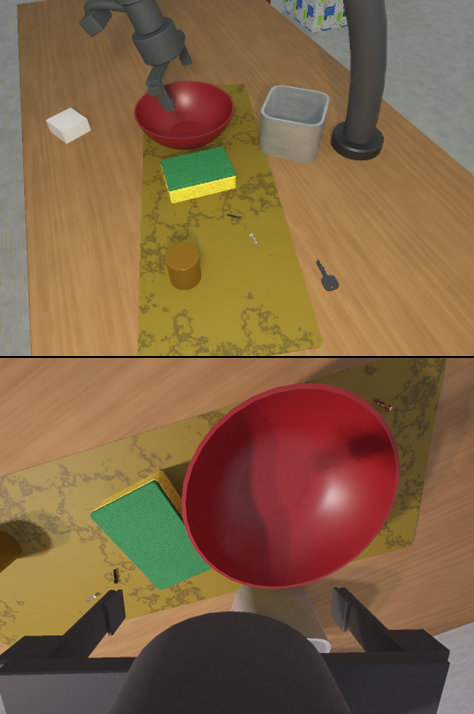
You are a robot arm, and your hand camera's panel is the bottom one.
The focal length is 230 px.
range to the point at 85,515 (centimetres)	24
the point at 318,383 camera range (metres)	0.19
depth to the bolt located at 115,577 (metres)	0.28
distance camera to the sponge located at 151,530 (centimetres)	22
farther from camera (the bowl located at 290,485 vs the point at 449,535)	point at 449,535
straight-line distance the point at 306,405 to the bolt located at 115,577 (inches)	11
